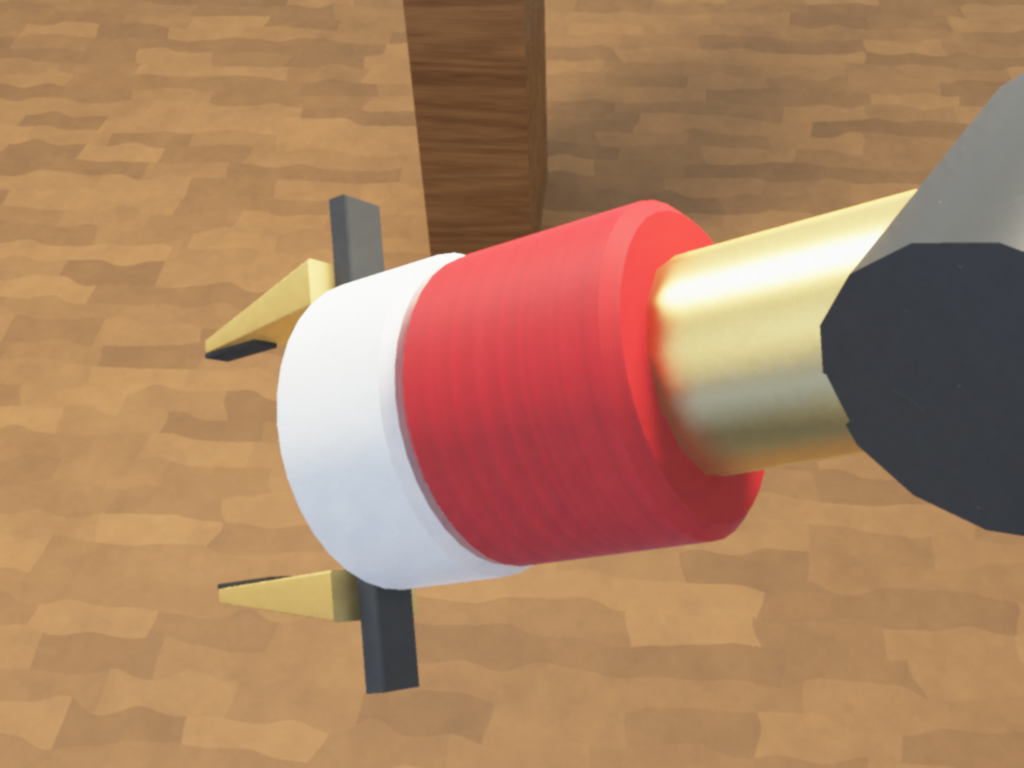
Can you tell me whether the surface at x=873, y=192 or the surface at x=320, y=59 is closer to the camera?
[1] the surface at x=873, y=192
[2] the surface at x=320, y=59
[1]

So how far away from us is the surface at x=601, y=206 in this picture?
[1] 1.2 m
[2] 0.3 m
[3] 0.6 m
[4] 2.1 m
[4]

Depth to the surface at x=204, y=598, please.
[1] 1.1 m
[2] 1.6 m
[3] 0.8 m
[2]

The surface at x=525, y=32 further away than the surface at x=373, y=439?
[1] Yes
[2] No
[1]

